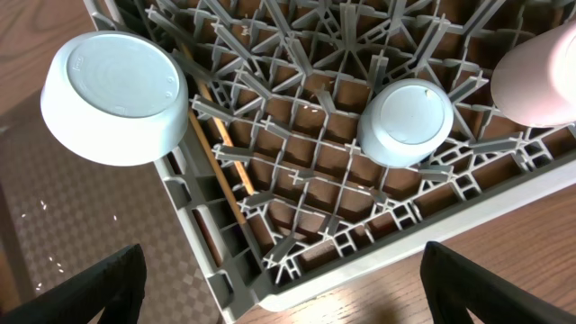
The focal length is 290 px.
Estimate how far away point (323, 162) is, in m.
0.33
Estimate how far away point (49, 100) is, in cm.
21.9
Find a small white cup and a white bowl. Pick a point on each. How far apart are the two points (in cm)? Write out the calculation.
Small white cup: at (407, 118), depth ≈ 21.0 cm
White bowl: at (114, 97), depth ≈ 22.2 cm
Gap in the image plane ≈ 21.9 cm
Depth gap = 22.2 - 21.0 = 1.2 cm
Distance = sqrt(gap in the image plane^2 + depth gap^2) = sqrt(21.9^2 + 1.2^2) = 21.9 cm
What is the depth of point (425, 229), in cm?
27.7
